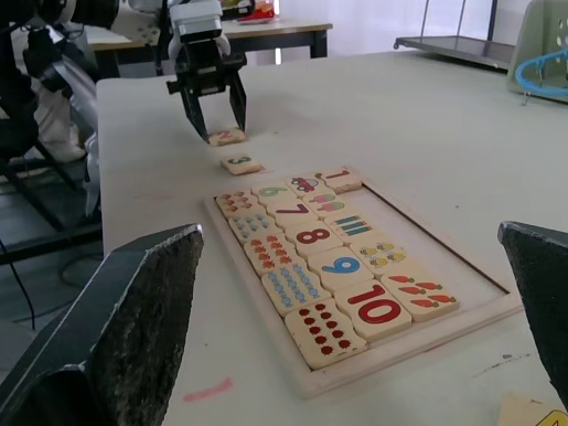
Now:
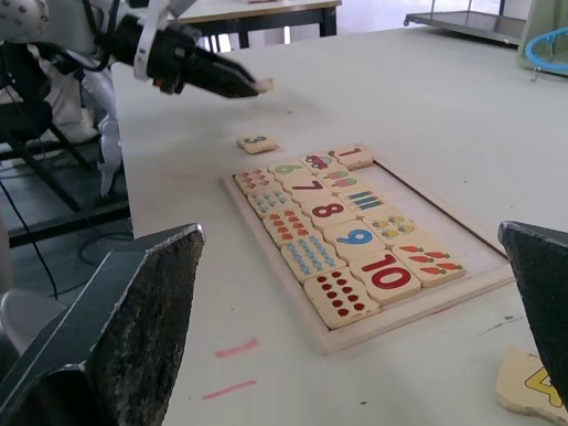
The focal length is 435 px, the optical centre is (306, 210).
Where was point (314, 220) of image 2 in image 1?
[298, 246]
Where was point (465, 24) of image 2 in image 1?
[455, 49]
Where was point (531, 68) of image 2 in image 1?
[521, 93]
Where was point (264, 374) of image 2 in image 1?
[237, 422]
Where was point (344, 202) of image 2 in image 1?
[330, 227]
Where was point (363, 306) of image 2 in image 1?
[349, 343]
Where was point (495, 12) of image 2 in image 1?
[484, 37]
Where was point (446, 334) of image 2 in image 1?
[439, 376]
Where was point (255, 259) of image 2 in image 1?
[233, 289]
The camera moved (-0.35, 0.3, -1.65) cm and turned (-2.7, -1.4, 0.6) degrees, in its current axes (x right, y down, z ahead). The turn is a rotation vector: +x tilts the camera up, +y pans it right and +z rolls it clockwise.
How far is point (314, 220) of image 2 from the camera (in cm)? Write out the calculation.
In image 1: (298, 246)
Lens distortion: small
Corrected for the turn = (298, 246) rotated by (2.7, 1.4, -0.6) degrees = (309, 225)
Parallax in x = 309 − 314 = -5 px, too small to triangulate
Estimated depth ≈ 28.4 cm
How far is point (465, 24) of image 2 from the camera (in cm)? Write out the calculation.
In image 1: (455, 49)
Lens distortion: small
Corrected for the turn = (455, 49) rotated by (2.7, 1.4, -0.6) degrees = (468, 22)
Parallax in x = 468 − 465 = 3 px, too small to triangulate
Estimated depth ≈ 76.7 cm
